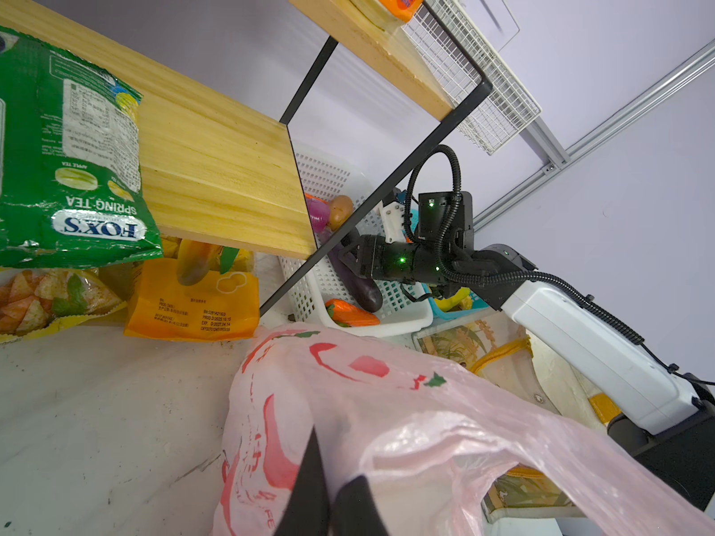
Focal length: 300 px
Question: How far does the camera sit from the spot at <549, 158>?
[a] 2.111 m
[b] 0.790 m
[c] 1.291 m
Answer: [b]

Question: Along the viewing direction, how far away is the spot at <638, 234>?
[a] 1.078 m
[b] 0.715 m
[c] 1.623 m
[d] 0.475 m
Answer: [b]

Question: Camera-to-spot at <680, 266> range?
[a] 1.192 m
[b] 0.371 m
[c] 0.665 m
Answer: [c]

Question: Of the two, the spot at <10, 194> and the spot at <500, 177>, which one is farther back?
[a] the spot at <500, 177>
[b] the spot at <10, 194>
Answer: [a]

